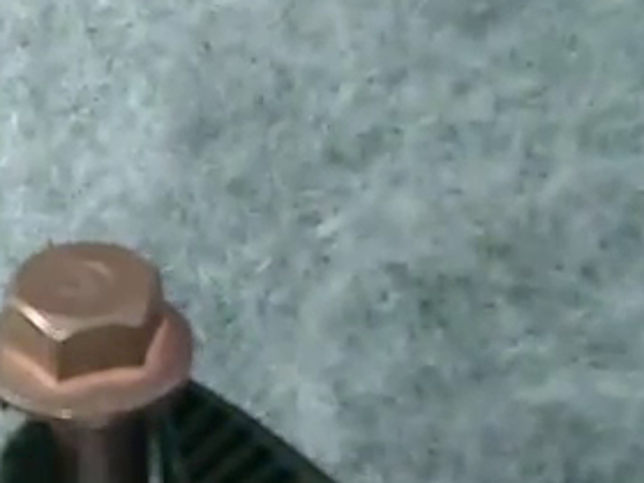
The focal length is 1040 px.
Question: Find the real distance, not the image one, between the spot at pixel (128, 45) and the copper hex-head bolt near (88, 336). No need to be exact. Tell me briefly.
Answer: approx 77mm

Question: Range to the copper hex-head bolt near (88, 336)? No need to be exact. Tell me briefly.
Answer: Depth: 94mm.

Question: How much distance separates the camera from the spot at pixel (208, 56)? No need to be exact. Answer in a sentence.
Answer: It's roughly 160mm from the lens.

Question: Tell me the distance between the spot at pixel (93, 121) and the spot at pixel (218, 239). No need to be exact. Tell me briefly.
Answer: About 27mm apart.

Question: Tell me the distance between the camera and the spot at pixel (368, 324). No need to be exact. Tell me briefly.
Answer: 155mm from the camera.

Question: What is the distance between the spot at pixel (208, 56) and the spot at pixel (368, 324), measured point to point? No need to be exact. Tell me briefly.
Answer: 47mm

